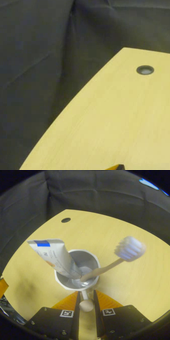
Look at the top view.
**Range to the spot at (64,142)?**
I'd estimate 0.371 m.

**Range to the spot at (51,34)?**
I'd estimate 0.828 m.

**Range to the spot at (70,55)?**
I'd estimate 1.011 m.

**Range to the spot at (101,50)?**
I'd estimate 0.936 m.

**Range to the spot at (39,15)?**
I'd estimate 0.720 m.

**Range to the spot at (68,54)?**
I'd estimate 0.995 m.

